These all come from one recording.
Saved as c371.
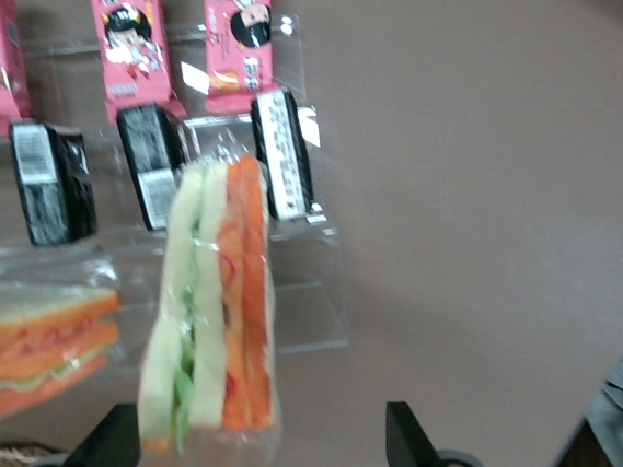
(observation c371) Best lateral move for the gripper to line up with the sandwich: left.
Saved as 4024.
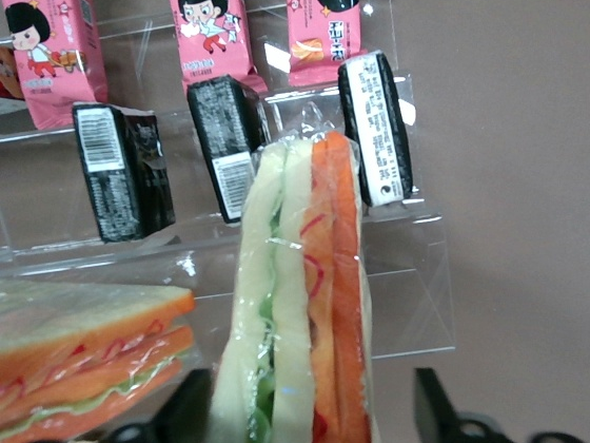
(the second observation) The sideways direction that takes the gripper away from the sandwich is right.
